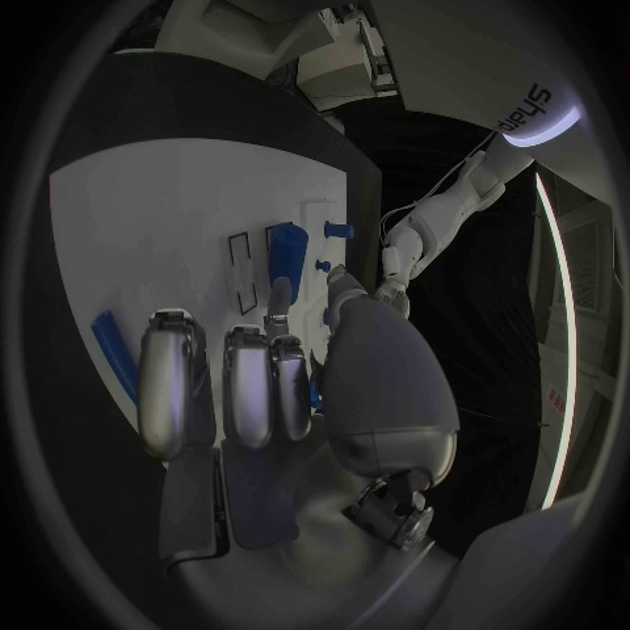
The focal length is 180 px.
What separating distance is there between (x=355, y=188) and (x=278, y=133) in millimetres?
242

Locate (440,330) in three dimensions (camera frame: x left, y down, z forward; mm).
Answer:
(-682, 65, 780)

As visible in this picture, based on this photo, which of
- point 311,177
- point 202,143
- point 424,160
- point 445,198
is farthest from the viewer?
point 424,160

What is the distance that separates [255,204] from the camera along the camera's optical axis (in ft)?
0.492

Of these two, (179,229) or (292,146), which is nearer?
(179,229)

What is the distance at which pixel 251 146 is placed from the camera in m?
0.132

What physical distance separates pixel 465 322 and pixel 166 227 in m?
1.097

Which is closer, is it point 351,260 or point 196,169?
point 196,169

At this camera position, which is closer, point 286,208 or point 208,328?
point 208,328

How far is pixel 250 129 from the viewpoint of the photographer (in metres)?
0.125

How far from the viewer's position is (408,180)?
871mm

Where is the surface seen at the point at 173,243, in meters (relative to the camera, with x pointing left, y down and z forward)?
(0.094, -0.039, 0.097)

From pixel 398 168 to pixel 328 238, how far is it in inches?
40.39

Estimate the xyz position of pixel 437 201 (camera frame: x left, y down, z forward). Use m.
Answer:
(-0.316, -0.225, 0.337)

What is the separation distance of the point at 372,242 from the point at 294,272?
0.427 metres

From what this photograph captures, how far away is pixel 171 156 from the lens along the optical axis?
3.14 inches

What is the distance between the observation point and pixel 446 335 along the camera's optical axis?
76.6 centimetres

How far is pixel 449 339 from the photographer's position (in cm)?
76.3

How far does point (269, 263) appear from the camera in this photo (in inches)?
6.77

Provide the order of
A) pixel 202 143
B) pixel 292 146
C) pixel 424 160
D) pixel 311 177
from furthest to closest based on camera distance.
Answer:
1. pixel 424 160
2. pixel 311 177
3. pixel 292 146
4. pixel 202 143

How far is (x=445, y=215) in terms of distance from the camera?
0.333 m

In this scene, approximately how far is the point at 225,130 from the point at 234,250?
8.6 cm

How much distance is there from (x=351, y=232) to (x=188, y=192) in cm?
20.3
